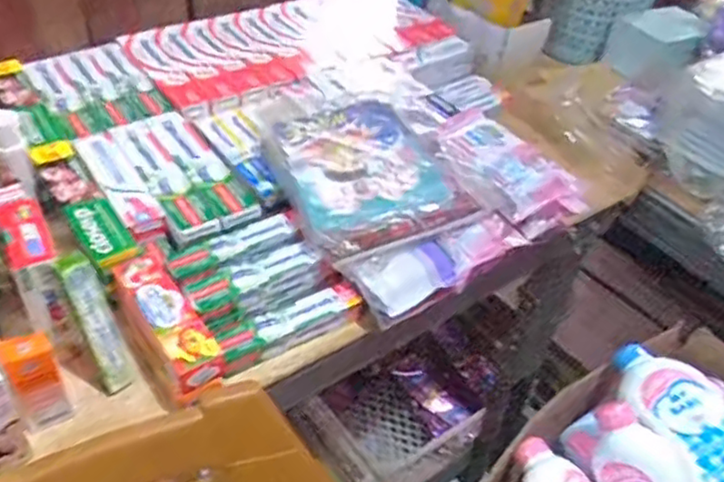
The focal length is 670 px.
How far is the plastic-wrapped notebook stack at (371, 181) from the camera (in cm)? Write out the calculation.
Endpoints: (263, 139), (479, 209)
Actual size ≈ 26.4 cm
Size in the image = sqrt((479 - 263)^2 + (209 - 139)^2) = 227 px
Distance = focal length * actual size / size in the image = 670 * 26.4 / 227 = 77.9 cm
